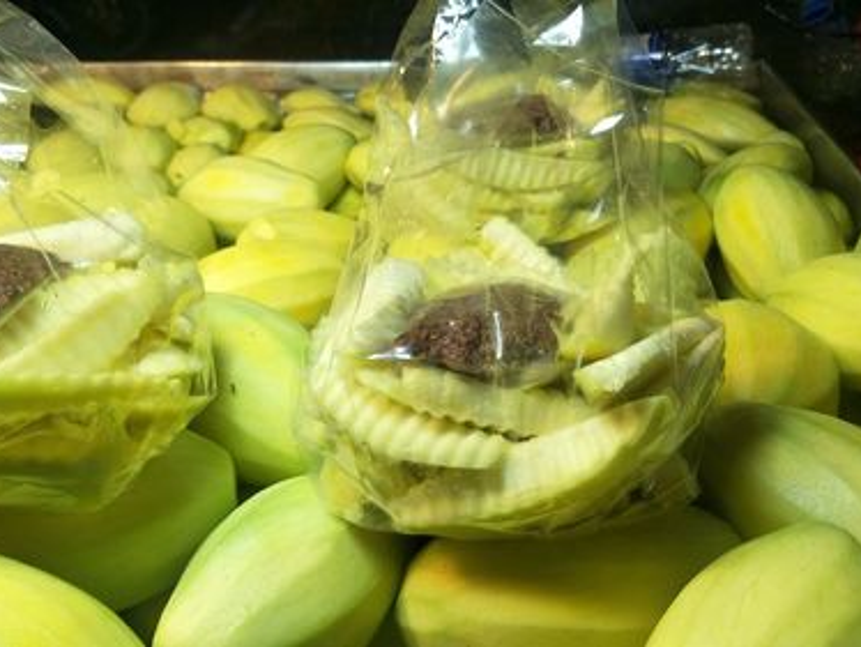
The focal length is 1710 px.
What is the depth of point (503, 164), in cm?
70.3
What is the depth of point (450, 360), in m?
0.577
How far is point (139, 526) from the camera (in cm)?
63.4
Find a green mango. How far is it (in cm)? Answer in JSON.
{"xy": [120, 526], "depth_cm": 63.2}
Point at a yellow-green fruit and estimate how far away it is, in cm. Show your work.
Position in the image: (558, 585)
Edges: (397, 613), (737, 542)
Span in the image = √((737 − 397)² + (613 − 542)²) = 347 px
Physical span ≈ 12.4 cm
Depth = focal length × physical span / span in the image = 1710 × 12.4 / 347 = 61.1 cm
